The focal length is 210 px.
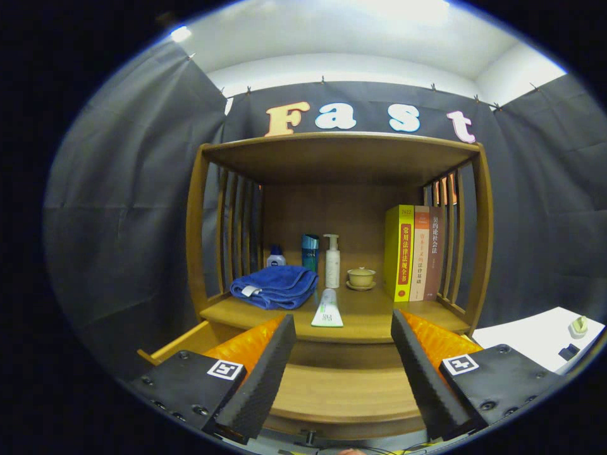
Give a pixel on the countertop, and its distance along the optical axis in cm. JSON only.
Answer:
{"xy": [374, 316], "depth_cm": 37.8}

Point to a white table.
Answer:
[539, 338]

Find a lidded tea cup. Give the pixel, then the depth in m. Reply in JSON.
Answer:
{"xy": [361, 276], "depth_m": 0.564}

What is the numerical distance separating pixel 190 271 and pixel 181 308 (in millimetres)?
628

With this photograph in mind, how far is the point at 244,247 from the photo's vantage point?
0.595m

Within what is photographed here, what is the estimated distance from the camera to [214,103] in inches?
38.41

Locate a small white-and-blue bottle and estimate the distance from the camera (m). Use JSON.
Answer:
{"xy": [275, 256], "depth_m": 0.643}

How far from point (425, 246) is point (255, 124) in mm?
1130

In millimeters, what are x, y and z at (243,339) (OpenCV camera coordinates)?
(-40, 75, 104)

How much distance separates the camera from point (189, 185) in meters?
0.924

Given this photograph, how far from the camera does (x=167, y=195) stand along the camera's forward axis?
0.767 metres

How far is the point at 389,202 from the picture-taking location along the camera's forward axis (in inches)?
24.45

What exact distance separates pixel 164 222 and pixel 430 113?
57.88 inches

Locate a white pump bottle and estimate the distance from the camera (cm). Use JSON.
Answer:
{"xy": [332, 261], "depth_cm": 61.3}

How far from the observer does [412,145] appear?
0.309m

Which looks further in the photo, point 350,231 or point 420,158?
point 350,231

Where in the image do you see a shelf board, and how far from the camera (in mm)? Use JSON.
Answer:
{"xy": [343, 147], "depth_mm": 365}

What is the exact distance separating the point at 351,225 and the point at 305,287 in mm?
286

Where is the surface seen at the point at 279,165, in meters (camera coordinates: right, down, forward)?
(-0.064, -0.173, 0.484)

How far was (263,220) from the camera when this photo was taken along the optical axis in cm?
69.7

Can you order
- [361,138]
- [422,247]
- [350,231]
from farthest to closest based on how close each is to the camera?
1. [350,231]
2. [422,247]
3. [361,138]

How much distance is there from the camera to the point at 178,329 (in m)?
0.700

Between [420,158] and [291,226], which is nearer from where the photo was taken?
[420,158]
